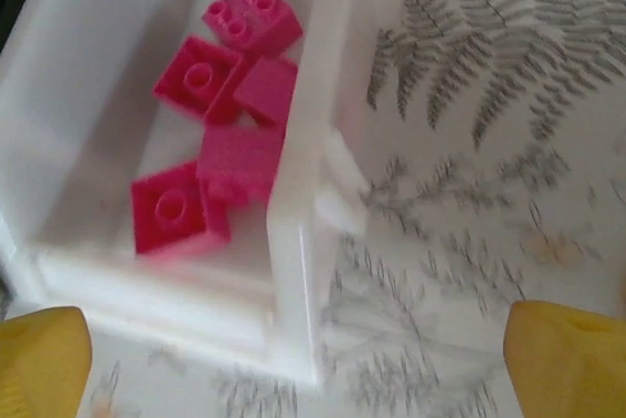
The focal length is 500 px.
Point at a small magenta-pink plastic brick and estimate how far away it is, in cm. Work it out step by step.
Location: (238, 162)
Edge pixels: (235, 206), (242, 126)
Size in pixels = sqrt((242 - 235)^2 + (206 - 126)^2) = 80 px
Real size ≈ 3.1 cm
Distance = focal length * real size / size in pixels = 500 * 3.1 / 80 = 19.4 cm
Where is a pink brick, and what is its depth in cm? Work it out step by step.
Location: (178, 222)
Edge pixels: (169, 170), (185, 254)
Size in pixels = sqrt((185 - 169)^2 + (254 - 170)^2) = 86 px
Real size ≈ 3.3 cm
Distance = focal length * real size / size in pixels = 500 * 3.3 / 86 = 19.2 cm
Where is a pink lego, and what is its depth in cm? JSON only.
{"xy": [252, 21], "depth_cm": 21.6}
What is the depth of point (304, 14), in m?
0.23
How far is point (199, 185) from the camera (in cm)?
19.2
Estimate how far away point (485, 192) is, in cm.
18.2
